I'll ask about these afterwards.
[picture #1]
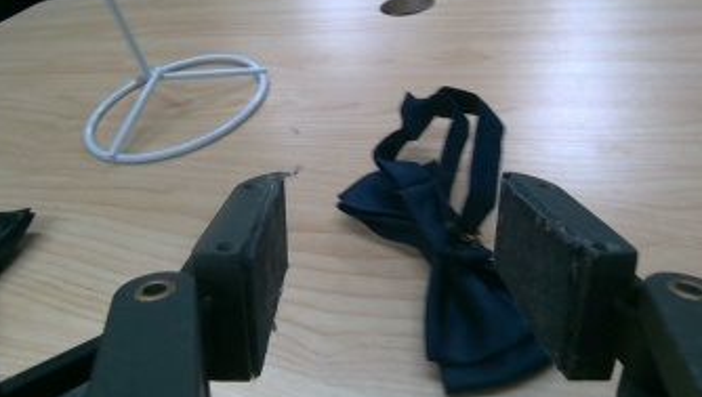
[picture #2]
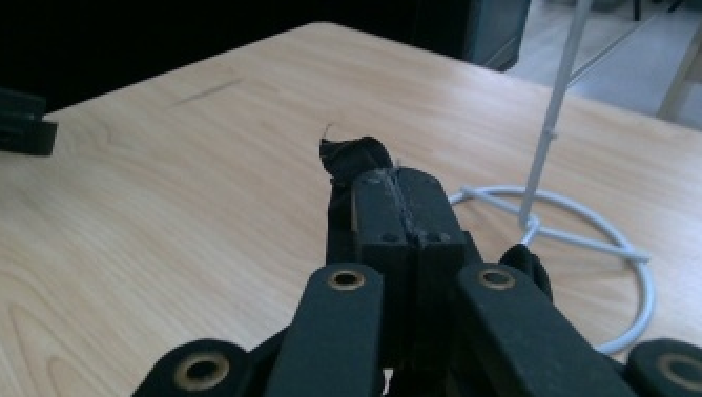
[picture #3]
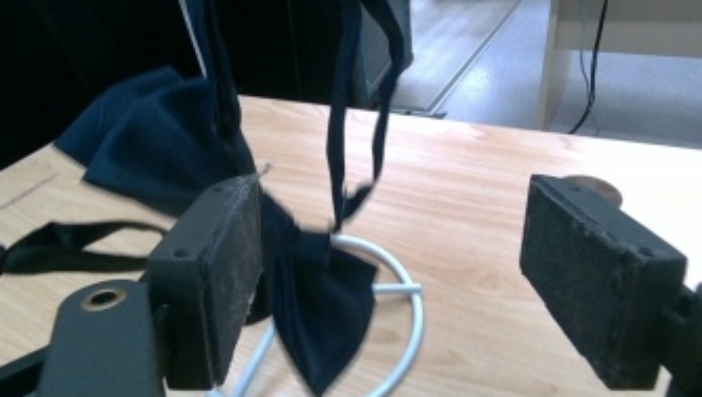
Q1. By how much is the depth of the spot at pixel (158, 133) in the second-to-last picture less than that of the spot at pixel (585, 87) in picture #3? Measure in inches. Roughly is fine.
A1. 48 inches.

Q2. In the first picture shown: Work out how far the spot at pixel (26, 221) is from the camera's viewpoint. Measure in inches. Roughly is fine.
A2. 10 inches.

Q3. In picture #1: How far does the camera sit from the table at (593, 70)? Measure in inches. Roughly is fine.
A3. 11 inches.

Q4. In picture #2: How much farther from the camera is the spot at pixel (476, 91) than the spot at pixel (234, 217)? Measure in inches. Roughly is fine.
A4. 6 inches.

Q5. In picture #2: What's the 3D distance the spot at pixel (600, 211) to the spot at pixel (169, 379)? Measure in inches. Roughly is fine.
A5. 13 inches.

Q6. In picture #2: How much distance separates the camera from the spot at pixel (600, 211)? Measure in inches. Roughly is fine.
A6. 12 inches.

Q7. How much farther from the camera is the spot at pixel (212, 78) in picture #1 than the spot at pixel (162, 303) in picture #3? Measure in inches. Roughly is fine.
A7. 12 inches.

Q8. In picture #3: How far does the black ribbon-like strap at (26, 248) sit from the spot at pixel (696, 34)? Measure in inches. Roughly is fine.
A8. 57 inches.

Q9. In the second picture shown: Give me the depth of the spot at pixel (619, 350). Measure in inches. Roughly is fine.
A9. 9 inches.

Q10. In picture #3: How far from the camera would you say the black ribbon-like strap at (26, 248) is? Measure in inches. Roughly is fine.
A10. 5 inches.

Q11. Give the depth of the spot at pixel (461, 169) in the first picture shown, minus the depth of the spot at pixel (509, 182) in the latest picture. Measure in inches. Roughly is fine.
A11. -5 inches.

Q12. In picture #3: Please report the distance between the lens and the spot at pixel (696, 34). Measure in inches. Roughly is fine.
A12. 44 inches.

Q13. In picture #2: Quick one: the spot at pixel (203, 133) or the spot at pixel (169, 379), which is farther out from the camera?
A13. The spot at pixel (203, 133).

